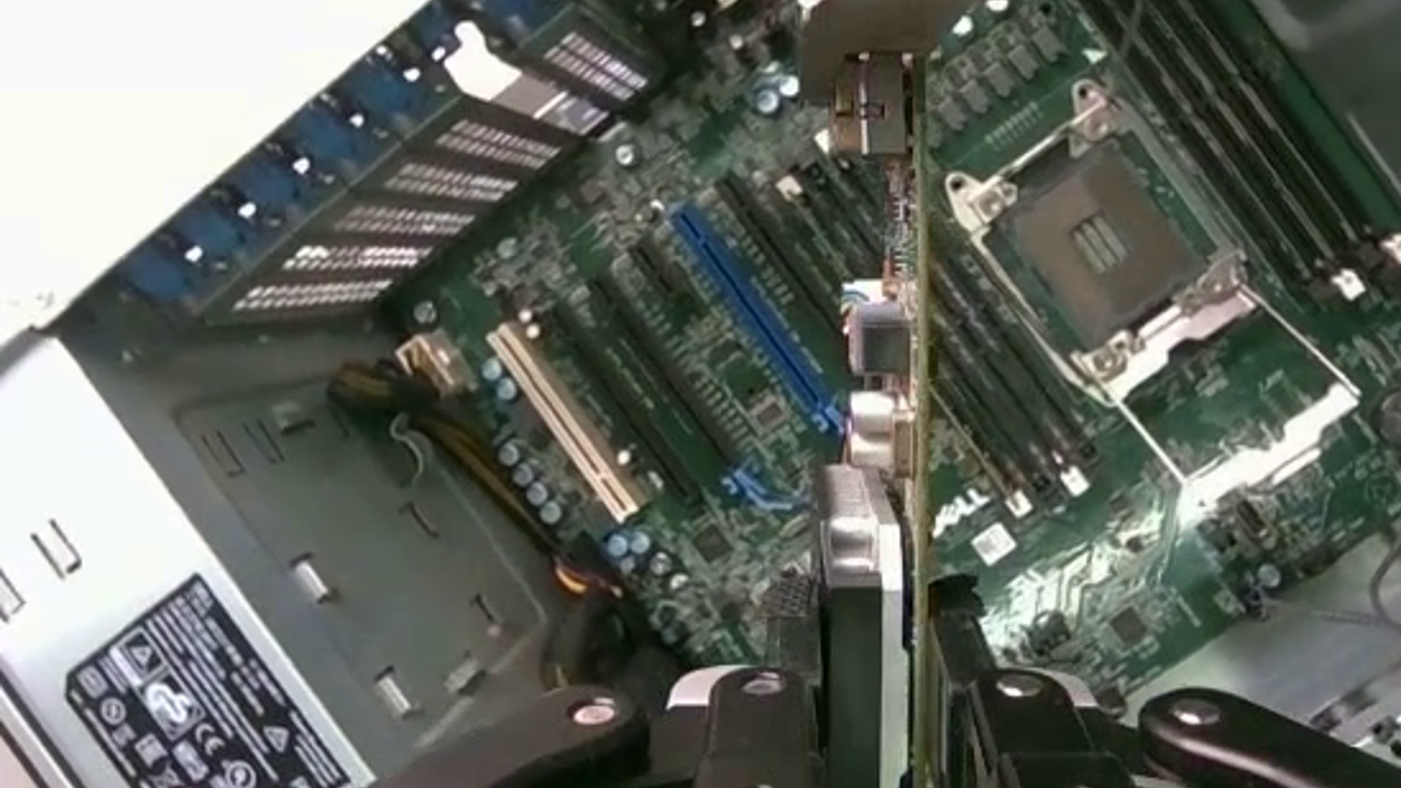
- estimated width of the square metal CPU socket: 4.9 cm
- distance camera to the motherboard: 36.5 cm
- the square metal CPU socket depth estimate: 36.4 cm
